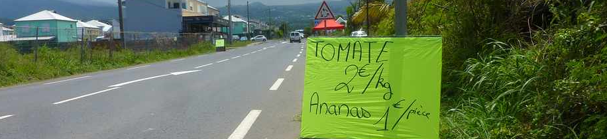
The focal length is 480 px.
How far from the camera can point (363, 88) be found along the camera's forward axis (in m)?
4.17

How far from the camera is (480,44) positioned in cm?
687

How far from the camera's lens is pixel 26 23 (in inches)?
2046

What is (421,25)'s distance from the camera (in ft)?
30.5

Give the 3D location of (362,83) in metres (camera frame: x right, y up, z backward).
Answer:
(0.51, -0.12, -4.18)

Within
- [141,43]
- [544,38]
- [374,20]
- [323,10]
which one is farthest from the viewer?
[141,43]

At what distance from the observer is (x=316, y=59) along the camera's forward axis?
4.33 metres

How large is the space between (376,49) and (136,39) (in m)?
23.9

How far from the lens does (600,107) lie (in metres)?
3.57

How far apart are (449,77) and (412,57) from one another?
3.17 metres

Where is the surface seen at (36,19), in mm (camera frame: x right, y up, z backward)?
(-28228, 5296, -51102)

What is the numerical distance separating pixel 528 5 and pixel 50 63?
15.6m

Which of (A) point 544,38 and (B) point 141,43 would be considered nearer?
(A) point 544,38

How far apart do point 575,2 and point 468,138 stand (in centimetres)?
198

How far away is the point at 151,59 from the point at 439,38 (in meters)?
23.4

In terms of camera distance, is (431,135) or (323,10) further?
(323,10)

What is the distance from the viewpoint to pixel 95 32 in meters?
22.2

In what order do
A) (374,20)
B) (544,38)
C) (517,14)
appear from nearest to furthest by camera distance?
(544,38), (517,14), (374,20)

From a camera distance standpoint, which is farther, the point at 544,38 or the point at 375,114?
the point at 544,38

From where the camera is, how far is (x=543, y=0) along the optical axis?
6176 mm

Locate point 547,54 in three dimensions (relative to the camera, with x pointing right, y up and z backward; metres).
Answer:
(2.26, 0.14, -4.38)

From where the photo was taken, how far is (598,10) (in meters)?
3.89

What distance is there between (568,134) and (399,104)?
4.33 feet
